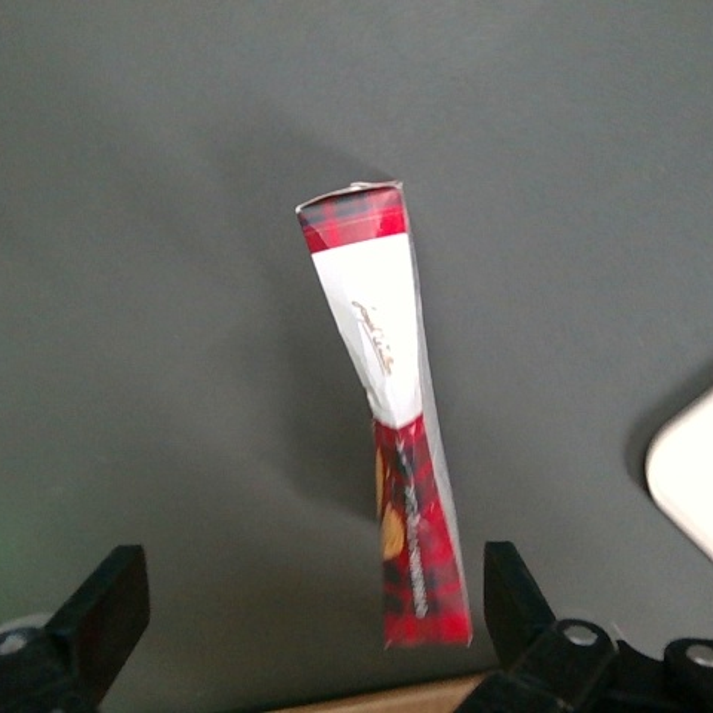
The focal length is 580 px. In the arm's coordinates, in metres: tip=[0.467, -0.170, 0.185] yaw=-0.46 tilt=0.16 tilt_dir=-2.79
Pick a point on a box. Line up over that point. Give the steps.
Box: pixel (386, 446)
Spot straight below the gripper: (365, 367)
Gap right in the picture ~ 0.018 m
Gap up in the picture ~ -0.003 m
Picture right, in the arm's axes = (cos(yaw), sin(yaw)) = (cos(-0.46), sin(-0.46)) = (0.896, -0.444)
Picture up, in the arm's axes = (-sin(yaw), cos(yaw)) = (0.444, 0.896)
Move = gap right * picture right + gap up * picture up = 0.018 * (0.896, -0.444) + (-0.003) * (0.444, 0.896) = (0.015, -0.011) m
Goal = tip + move = (0.467, -0.170) + (0.015, -0.011) = (0.482, -0.181) m
Length of the move = sqrt(0.015**2 + (-0.011)**2) = 0.019 m
Already lined up (within 0.02 m)? 0.019 < 0.02, so yes
